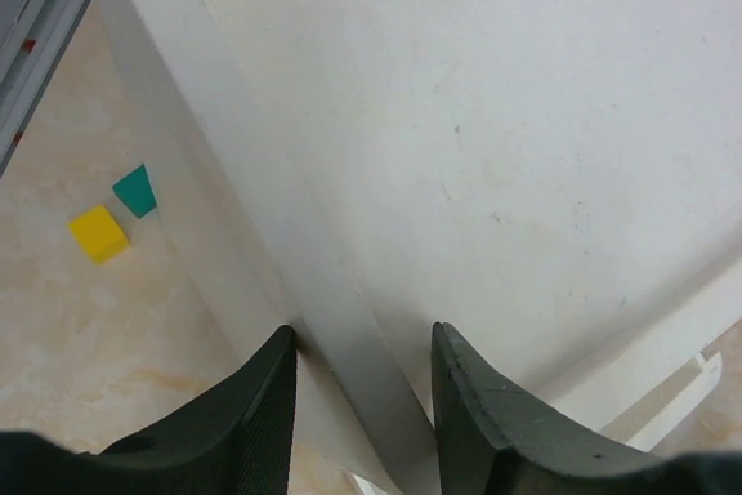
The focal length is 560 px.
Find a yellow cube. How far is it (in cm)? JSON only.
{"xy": [94, 227], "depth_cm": 34.4}
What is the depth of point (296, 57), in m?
0.17
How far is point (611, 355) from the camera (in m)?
0.17
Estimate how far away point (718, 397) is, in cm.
45.8
